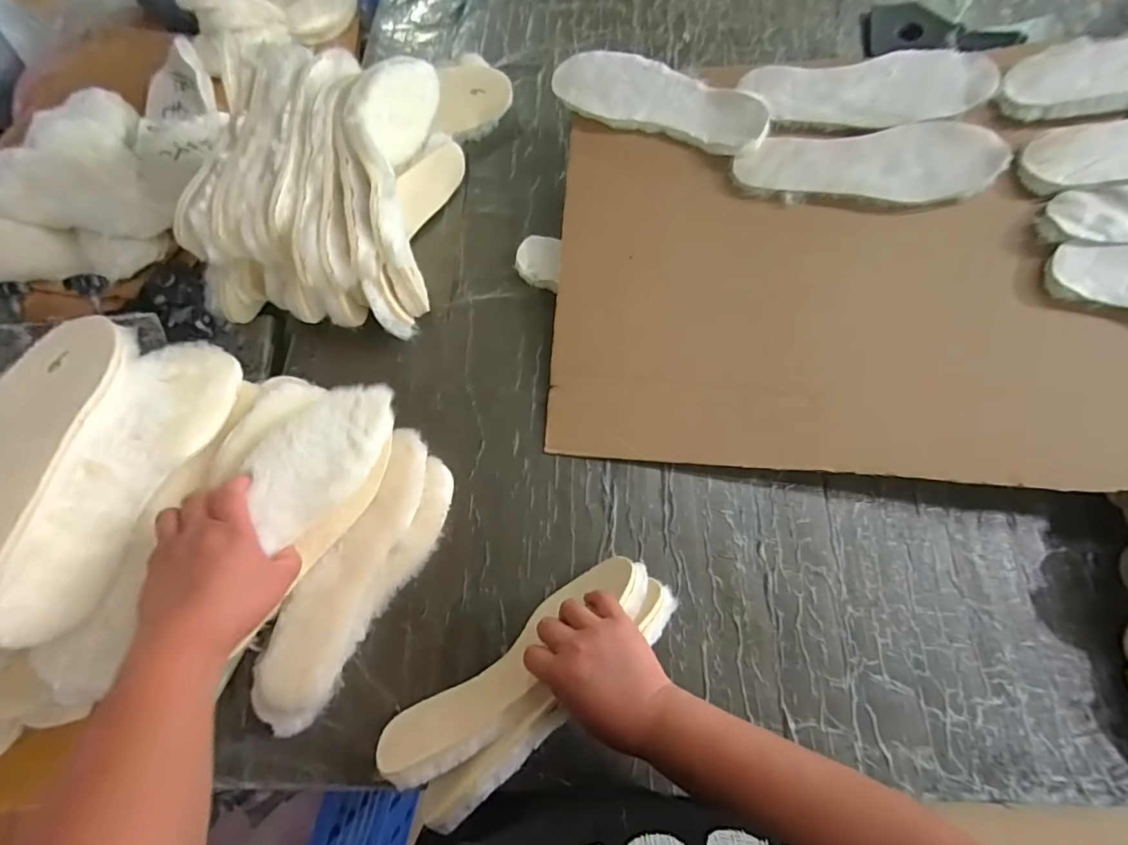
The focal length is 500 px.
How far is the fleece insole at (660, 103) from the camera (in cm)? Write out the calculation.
Endpoints: (553, 72), (768, 129)
Real size ≈ 27.2 cm
Size in the image = √((768 − 553)² + (129 − 72)²) = 222 px
Depth = focal length × real size ÷ size in the image = 500 × 27.2 ÷ 222 = 61.3 cm
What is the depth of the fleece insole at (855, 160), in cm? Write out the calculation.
Endpoints: (732, 180), (1011, 153)
Real size ≈ 31.5 cm
Size in the image = √((1011 − 732)² + (180 − 153)²) = 280 px
Depth = focal length × real size ÷ size in the image = 500 × 31.5 ÷ 280 = 56.2 cm
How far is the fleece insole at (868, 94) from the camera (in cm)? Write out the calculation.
Endpoints: (741, 89), (994, 61)
Real size ≈ 29.3 cm
Size in the image = √((994 − 741)² + (89 − 61)²) = 255 px
Depth = focal length × real size ÷ size in the image = 500 × 29.3 ÷ 255 = 57.5 cm
